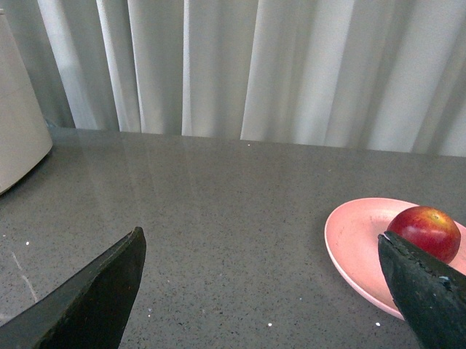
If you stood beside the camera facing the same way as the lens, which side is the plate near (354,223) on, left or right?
right
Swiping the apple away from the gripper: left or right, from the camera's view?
right
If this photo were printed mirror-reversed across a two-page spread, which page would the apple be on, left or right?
left
